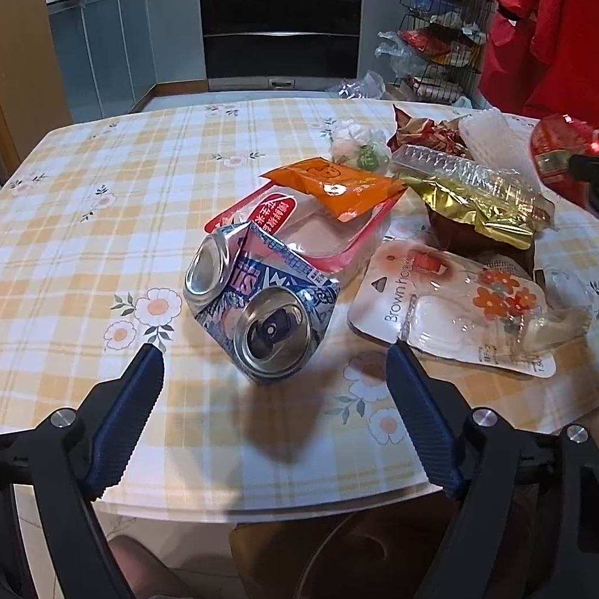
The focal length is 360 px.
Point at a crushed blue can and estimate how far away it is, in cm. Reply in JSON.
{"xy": [266, 306], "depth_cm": 20.5}
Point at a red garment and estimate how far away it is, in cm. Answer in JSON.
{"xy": [542, 79], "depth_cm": 58.9}
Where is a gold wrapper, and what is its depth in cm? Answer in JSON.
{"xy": [513, 218], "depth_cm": 20.8}
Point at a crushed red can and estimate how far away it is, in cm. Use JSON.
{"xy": [558, 137], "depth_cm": 19.2}
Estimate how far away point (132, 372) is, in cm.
9.1
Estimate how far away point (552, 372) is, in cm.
18.2
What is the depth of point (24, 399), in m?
0.205
